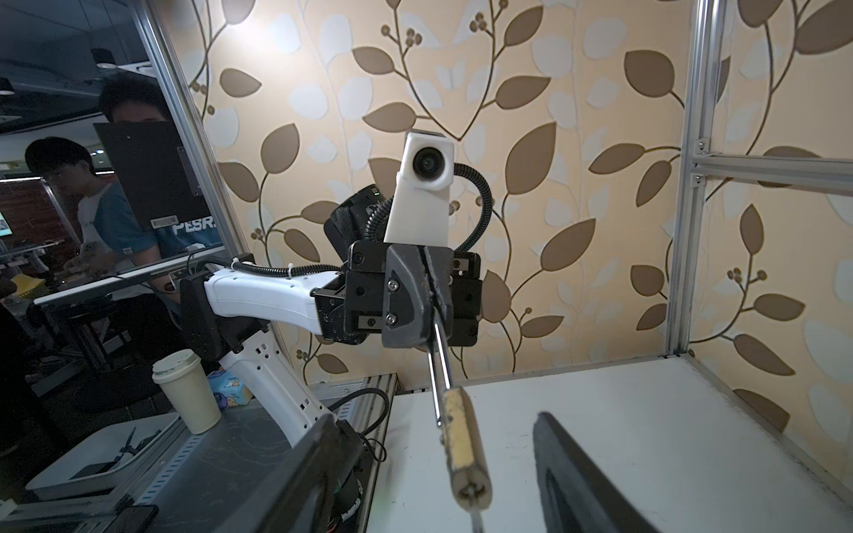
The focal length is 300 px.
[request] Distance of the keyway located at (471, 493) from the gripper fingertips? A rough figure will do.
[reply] Looks like 0.03 metres.
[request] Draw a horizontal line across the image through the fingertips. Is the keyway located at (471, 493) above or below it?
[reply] The keyway located at (471, 493) appears below the fingertips in the image.
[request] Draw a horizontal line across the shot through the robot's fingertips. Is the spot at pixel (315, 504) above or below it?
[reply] The spot at pixel (315, 504) appears below the robot's fingertips in the shot.
